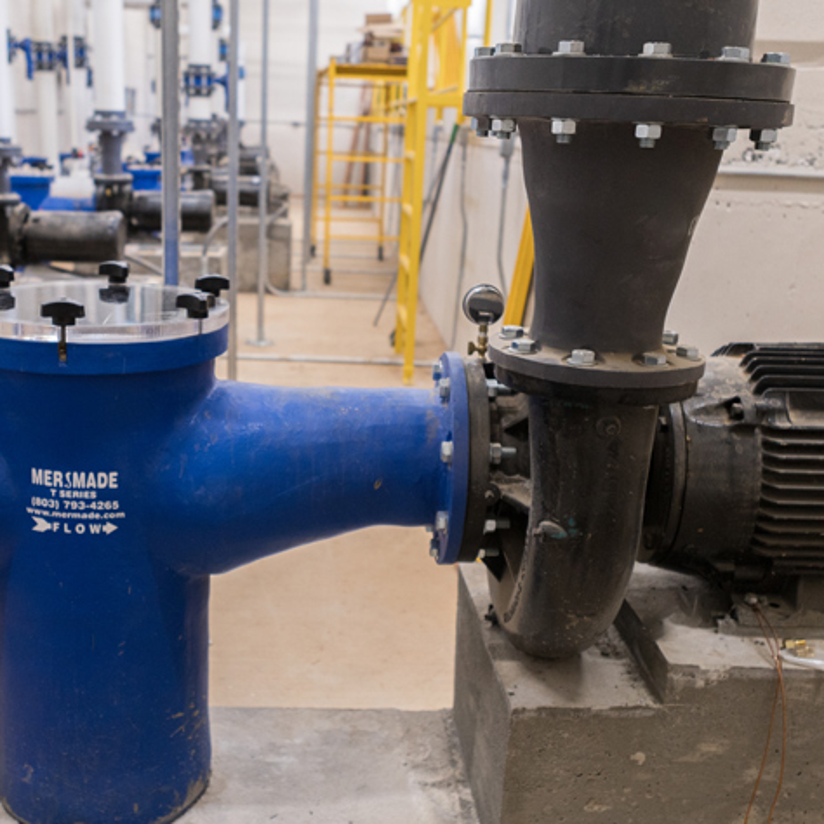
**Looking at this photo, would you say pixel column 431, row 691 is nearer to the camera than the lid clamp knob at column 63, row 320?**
No

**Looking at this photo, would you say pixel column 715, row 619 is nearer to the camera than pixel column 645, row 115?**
No

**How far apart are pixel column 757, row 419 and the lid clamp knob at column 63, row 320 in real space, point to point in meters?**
1.37

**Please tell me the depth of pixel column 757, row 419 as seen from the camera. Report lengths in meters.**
2.91

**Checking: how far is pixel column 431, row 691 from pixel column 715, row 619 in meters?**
0.92

